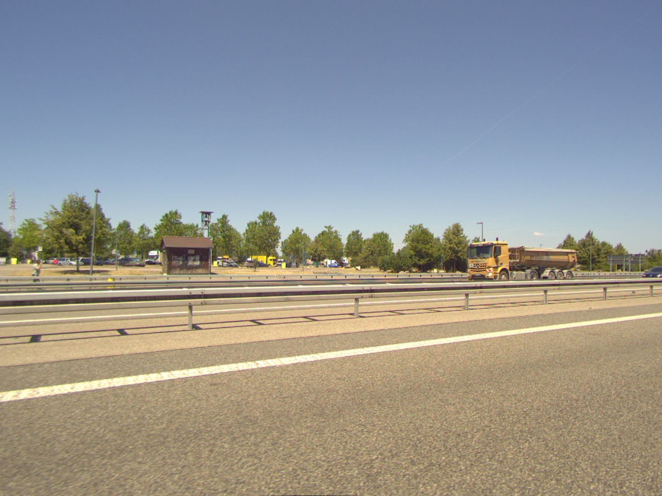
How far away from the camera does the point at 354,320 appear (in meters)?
9.12

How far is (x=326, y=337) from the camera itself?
7.21 m

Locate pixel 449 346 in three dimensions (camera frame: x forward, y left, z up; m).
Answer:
(6.80, -1.96, -1.57)

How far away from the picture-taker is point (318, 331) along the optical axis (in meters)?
7.72

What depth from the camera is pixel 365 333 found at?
761cm

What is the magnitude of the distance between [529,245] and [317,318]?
29473 millimetres

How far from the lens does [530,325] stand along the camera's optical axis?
909cm

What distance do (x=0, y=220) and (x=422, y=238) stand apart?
241ft

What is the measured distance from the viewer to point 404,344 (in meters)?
6.82

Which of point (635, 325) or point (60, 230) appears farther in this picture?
point (60, 230)

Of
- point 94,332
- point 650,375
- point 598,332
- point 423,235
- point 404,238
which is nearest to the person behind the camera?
point 650,375

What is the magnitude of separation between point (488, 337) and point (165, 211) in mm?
64092

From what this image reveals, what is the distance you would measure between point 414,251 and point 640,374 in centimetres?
5694

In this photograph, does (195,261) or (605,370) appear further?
(195,261)

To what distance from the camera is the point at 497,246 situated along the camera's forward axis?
113 ft

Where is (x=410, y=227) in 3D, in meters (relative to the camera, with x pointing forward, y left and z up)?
(73.00, -14.09, 3.48)

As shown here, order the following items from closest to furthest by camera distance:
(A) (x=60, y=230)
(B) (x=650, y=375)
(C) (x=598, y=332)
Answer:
(B) (x=650, y=375)
(C) (x=598, y=332)
(A) (x=60, y=230)

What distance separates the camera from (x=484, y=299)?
14.9 meters

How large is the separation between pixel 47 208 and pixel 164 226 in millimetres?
25799

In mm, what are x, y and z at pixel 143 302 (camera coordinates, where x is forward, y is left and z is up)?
(7051, 3307, -921)

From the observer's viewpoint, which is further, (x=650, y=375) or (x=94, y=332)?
(x=94, y=332)

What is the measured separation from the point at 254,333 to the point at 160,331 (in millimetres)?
1757

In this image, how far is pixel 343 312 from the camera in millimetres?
10500
